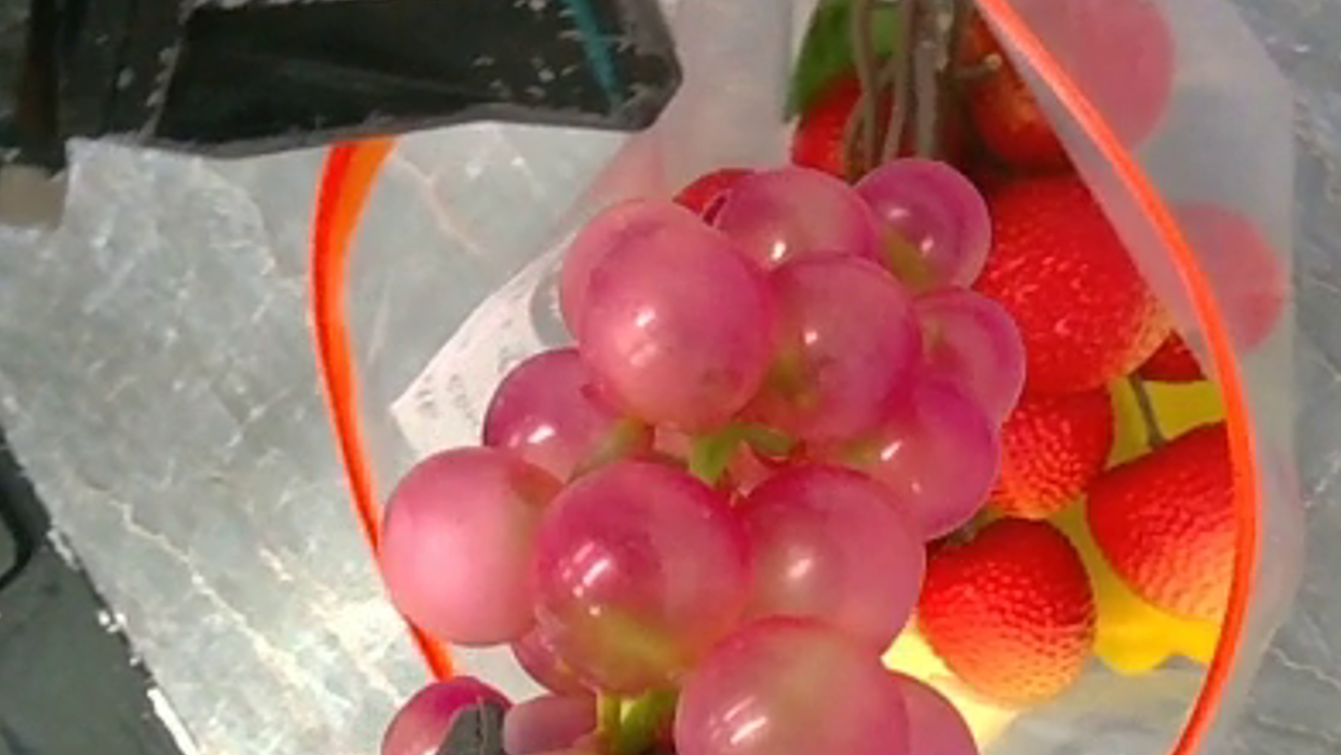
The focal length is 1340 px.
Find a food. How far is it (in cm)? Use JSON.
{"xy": [1006, 609], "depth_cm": 27.0}
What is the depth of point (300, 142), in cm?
16.7
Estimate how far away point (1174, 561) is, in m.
0.258
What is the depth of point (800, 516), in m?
0.121
